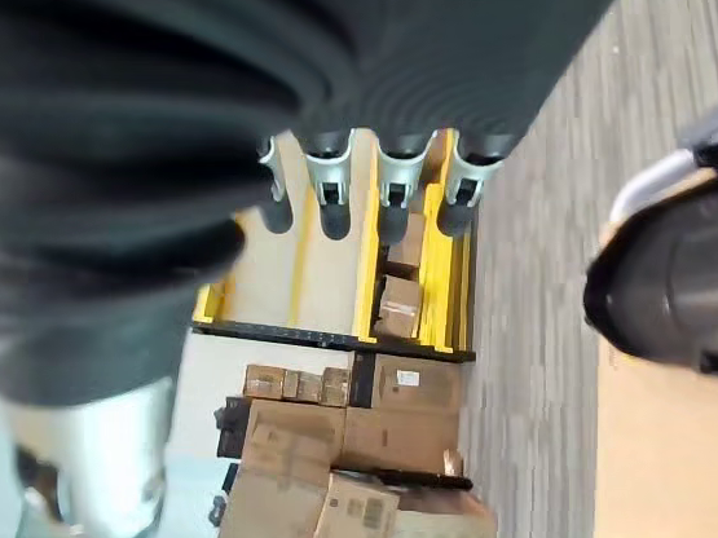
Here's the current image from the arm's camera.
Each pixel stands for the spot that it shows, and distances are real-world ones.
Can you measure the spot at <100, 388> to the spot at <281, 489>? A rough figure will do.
Approximately 1484 mm
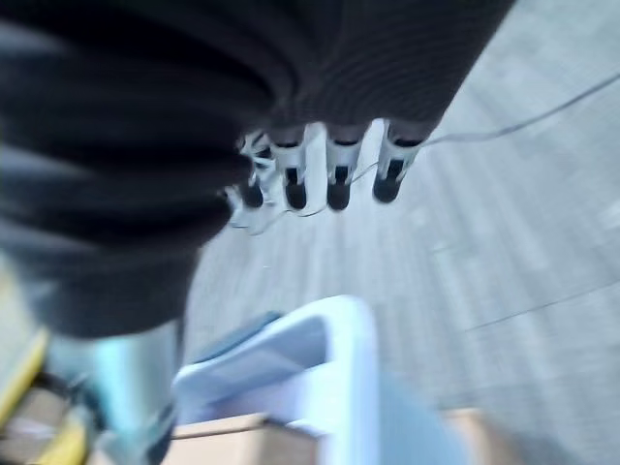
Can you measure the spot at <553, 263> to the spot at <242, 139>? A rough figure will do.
Approximately 702 mm
